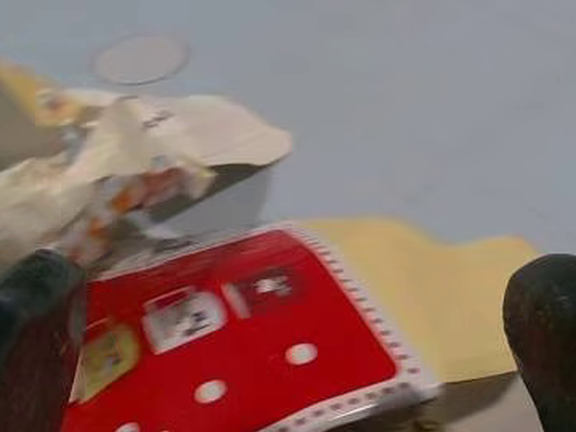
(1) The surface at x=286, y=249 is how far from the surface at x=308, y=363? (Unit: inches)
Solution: 1.8in.
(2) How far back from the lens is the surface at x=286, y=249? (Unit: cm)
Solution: 18.9cm.
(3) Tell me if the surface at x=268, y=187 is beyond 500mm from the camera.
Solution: No.
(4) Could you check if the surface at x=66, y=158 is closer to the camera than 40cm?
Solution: Yes.
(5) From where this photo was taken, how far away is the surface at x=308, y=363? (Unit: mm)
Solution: 152mm.
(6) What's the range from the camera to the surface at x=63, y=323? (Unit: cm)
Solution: 8.7cm.
